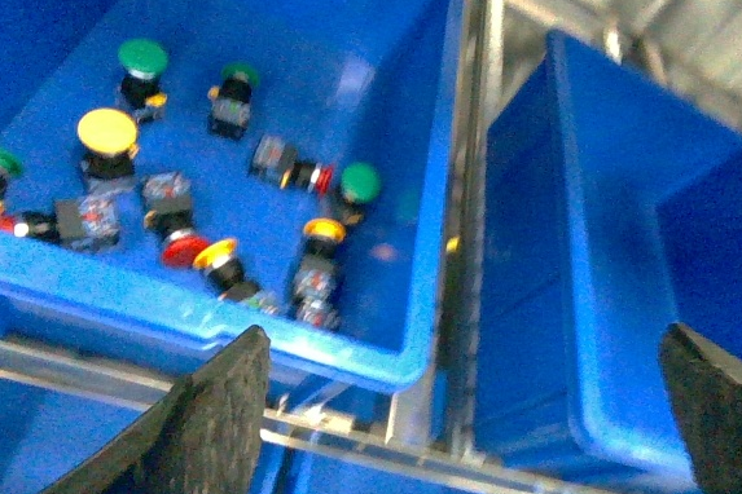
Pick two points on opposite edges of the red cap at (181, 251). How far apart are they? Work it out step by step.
Real span ≈ 3.2 cm
Edge pixels: (169, 266), (197, 235)
Span in pixels = √((197 − 169)² + (266 − 235)²) = 42 px
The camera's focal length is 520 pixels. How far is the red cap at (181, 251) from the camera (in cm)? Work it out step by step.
Depth = focal length × real span / span in pixels = 520 × 3.2 / 42 = 39.6 cm
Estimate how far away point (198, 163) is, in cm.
46.1
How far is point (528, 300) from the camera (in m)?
0.447
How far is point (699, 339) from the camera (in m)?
0.092
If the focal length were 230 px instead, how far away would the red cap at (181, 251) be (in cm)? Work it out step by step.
Depth = focal length × real span / span in pixels = 230 × 3.2 / 42 = 17.5 cm
